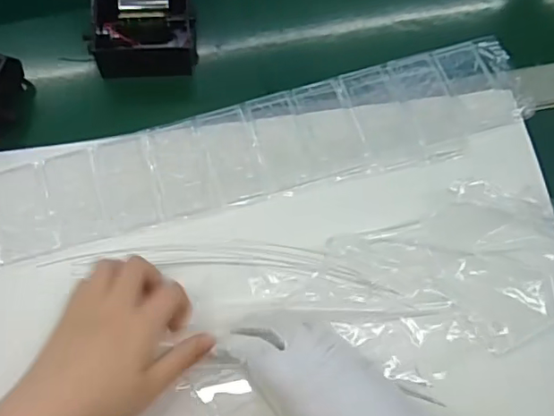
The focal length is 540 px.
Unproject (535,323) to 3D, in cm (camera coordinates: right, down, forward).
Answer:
(18.9, 8.6, 42.0)

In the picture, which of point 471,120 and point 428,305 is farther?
point 471,120

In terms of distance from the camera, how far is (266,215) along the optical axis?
0.453 meters

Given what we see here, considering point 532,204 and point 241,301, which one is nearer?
point 241,301

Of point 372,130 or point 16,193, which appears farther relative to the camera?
point 372,130

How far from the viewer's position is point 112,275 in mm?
379

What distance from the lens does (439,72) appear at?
1.694 feet

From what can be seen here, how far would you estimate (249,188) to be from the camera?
0.457 metres

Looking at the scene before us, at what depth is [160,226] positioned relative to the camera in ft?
1.430

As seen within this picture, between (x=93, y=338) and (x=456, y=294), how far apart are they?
27.4 centimetres

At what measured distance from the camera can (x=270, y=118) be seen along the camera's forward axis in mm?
482

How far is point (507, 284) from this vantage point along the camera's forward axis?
1.407 feet

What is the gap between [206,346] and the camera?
14.97 inches

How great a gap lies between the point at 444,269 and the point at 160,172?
0.793 ft

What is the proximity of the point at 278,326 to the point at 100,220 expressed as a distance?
17.2 cm

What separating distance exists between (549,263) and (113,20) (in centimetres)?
42.8

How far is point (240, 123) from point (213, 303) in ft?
0.529

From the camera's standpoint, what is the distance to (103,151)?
457mm

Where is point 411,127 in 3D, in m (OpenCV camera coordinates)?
(0.114, -0.069, 0.490)

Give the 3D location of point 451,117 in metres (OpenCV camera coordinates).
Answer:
(0.150, -0.078, 0.499)
